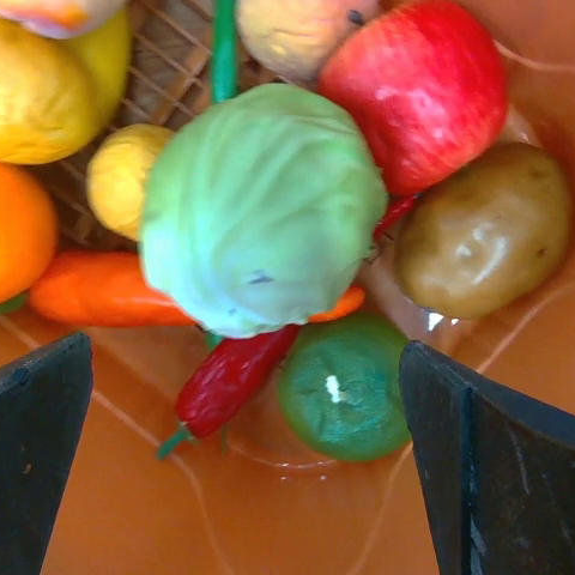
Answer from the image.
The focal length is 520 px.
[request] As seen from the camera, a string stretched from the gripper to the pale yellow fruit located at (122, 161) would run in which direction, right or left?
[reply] left
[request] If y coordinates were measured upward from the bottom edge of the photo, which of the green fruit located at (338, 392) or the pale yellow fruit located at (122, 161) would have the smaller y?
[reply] the green fruit
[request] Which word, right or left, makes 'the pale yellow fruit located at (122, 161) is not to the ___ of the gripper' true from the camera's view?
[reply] right
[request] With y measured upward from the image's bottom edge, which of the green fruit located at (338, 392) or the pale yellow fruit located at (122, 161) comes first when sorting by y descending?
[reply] the pale yellow fruit
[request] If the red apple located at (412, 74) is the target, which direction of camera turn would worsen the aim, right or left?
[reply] left
